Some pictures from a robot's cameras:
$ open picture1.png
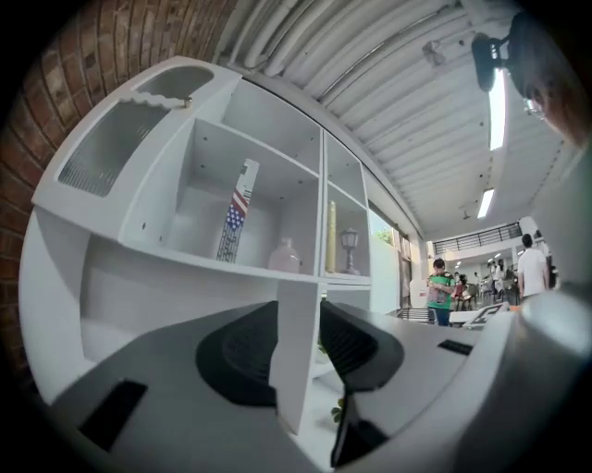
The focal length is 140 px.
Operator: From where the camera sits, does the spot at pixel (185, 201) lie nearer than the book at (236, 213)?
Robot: No.
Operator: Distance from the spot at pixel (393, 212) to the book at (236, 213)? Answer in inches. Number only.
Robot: 116
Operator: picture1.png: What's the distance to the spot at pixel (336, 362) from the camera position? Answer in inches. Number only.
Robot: 3
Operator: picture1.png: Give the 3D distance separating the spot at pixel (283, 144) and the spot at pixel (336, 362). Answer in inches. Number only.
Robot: 30
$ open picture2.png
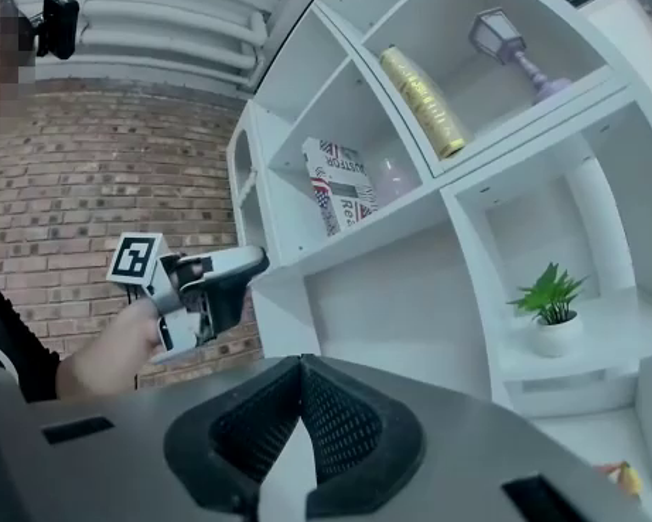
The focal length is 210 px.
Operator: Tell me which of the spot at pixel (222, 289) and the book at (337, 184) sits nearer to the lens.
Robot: spot at pixel (222, 289)
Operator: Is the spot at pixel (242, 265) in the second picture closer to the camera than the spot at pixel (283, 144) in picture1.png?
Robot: Yes.
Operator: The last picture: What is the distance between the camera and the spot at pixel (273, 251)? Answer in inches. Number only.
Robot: 22
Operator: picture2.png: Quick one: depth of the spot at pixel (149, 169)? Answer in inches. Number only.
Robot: 28
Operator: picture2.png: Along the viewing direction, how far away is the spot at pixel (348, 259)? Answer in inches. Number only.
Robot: 30
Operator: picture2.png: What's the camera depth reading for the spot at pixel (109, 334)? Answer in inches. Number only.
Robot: 7
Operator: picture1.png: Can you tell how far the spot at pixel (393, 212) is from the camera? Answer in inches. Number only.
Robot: 94
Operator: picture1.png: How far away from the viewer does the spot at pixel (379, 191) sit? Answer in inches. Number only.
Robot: 75
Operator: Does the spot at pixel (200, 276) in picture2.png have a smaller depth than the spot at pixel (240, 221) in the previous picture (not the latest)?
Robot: Yes.
